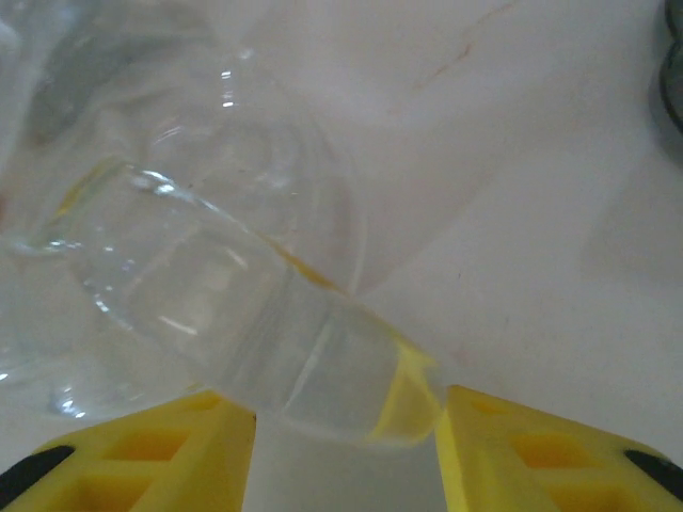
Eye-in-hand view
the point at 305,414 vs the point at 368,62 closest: The point at 305,414
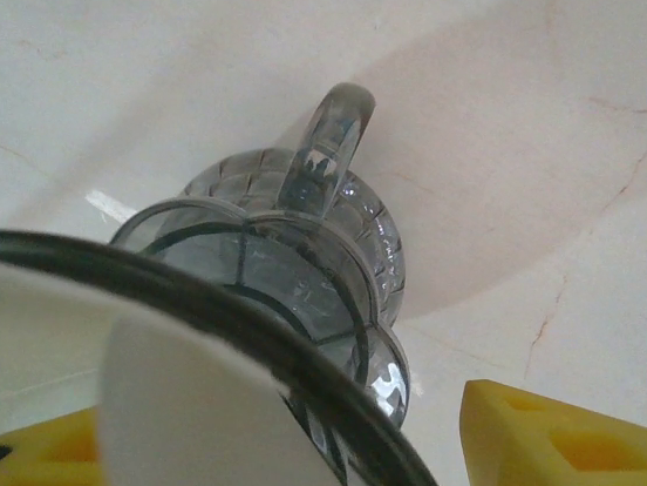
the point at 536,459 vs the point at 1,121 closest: The point at 536,459
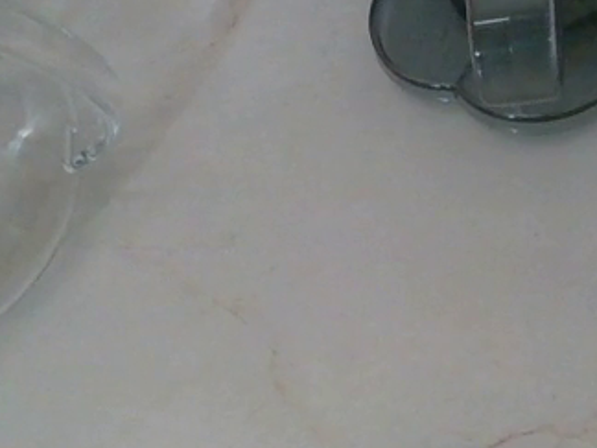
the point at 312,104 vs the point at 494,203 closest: The point at 494,203
